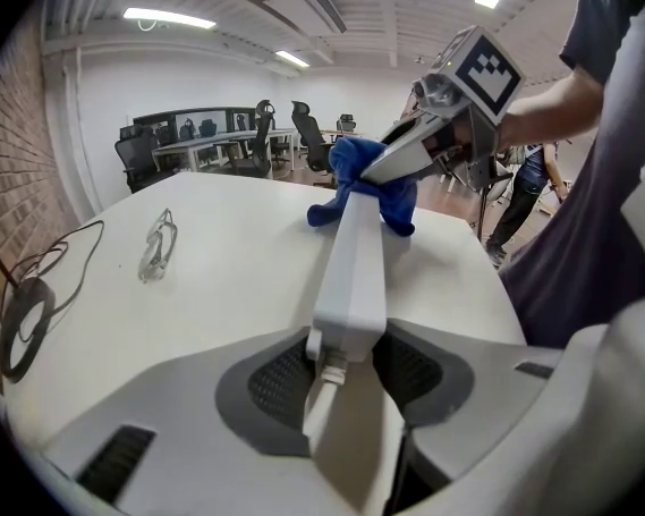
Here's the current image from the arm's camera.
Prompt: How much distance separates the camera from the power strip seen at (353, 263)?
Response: 3.8 in.

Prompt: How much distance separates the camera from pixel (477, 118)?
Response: 3.0 in.

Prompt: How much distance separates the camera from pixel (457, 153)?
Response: 4.8 in.

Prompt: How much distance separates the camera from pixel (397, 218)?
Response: 7.8 in.

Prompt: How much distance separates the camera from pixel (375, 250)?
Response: 4.1 in.

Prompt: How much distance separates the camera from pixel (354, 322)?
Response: 2.9 in.

